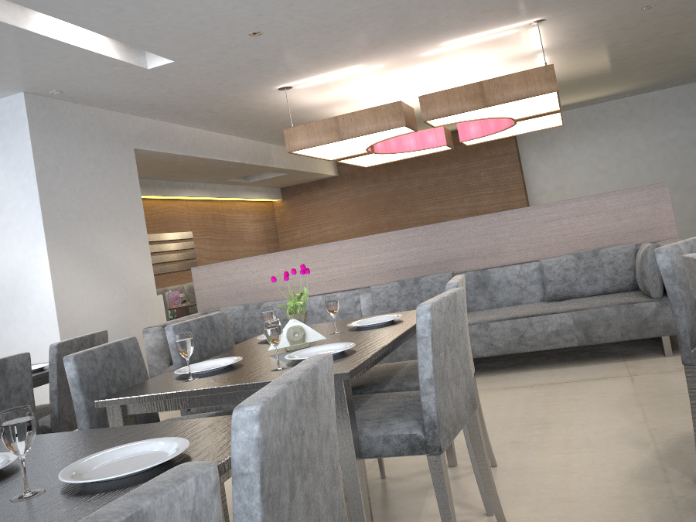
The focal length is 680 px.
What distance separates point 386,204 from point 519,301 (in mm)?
6661

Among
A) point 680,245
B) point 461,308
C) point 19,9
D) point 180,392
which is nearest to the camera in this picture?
point 180,392

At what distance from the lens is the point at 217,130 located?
7.62 m

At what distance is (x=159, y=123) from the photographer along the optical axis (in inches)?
262

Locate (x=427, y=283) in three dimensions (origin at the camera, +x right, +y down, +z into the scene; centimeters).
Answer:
(57, 16, 493)

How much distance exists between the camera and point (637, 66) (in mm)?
8097

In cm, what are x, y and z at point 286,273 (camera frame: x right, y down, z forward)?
(-22, 4, 243)

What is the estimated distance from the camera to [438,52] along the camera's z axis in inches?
232

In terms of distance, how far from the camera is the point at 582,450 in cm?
274

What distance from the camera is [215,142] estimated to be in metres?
7.67

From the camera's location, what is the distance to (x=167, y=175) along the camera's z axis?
823 centimetres

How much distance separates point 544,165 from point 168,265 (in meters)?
6.12

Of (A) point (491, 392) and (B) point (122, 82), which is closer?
(A) point (491, 392)

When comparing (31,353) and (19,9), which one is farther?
(31,353)

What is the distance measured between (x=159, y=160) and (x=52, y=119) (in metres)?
1.84

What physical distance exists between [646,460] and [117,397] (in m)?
1.84

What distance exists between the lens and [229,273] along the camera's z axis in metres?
5.74

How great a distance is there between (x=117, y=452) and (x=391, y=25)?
168 inches

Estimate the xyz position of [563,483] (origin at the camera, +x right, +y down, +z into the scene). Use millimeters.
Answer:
(751, 773, 2449)

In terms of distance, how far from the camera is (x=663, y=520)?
80.7 inches

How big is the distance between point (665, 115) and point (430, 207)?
386cm

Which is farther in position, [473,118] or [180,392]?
[473,118]

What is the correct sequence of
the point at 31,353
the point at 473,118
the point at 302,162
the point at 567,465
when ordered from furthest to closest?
the point at 302,162, the point at 473,118, the point at 31,353, the point at 567,465
